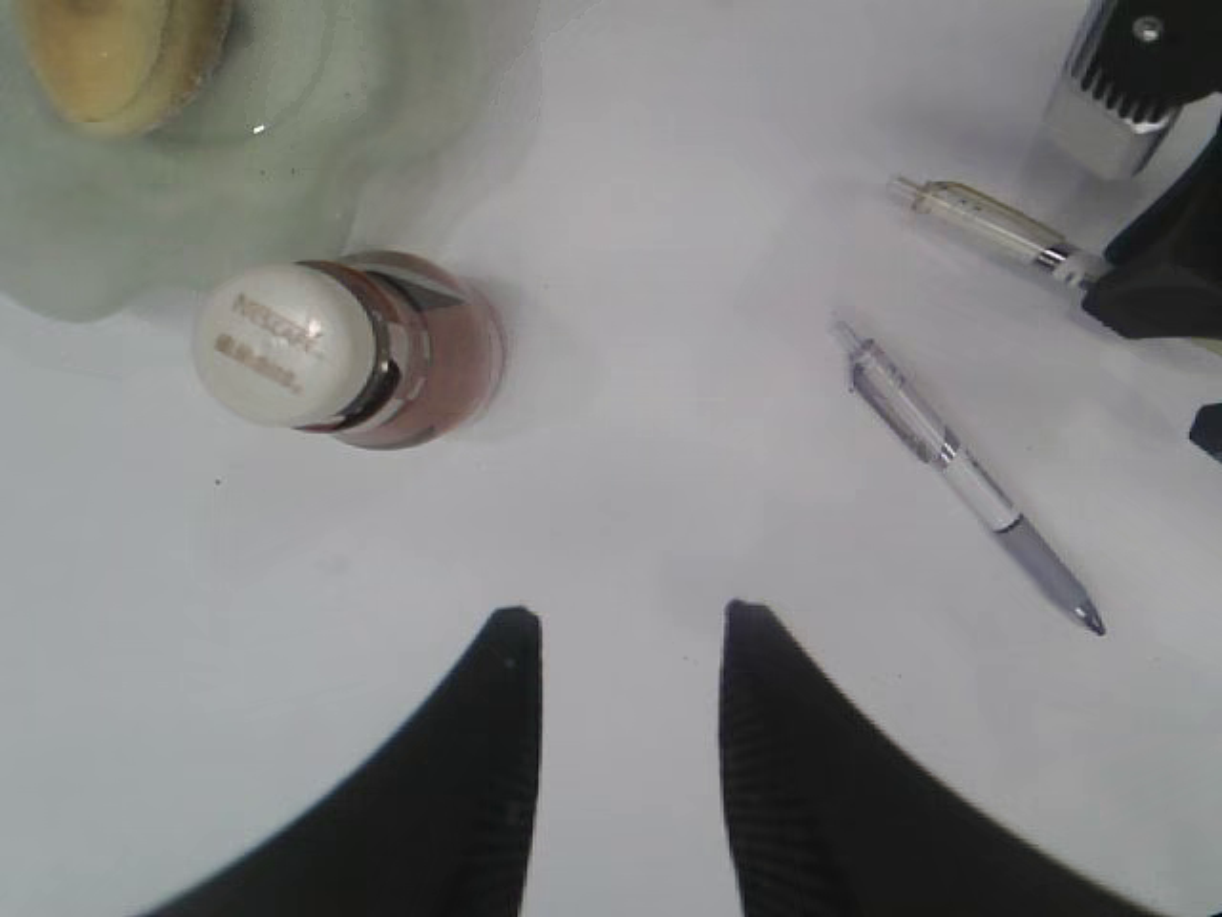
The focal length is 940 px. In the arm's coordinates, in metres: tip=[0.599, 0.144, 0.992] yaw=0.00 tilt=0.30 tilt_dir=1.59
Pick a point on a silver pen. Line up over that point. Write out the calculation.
Silver pen: pixel (875, 377)
Going straight down, the gripper lands at: (622, 471)
Error right in the picture ~ 0.090 m
Error up in the picture ~ 0.036 m
Picture right, in the arm's axes = (cos(yaw), sin(yaw)) = (cos(0.00), sin(0.00)) = (1.000, 0.000)
Picture up, in the arm's axes = (-sin(yaw), cos(yaw)) = (0.000, 1.000)
Move = error right * picture right + error up * picture up = 0.090 * (1.000, 0.000) + 0.036 * (0.000, 1.000) = (0.090, 0.036) m
Goal = tip + move = (0.599, 0.144) + (0.090, 0.036) = (0.689, 0.180) m
Length of the move = sqrt(0.090**2 + 0.036**2) = 0.097 m
Lined up before moving (within 0.02 m)? 0.097 >= 0.02, so no
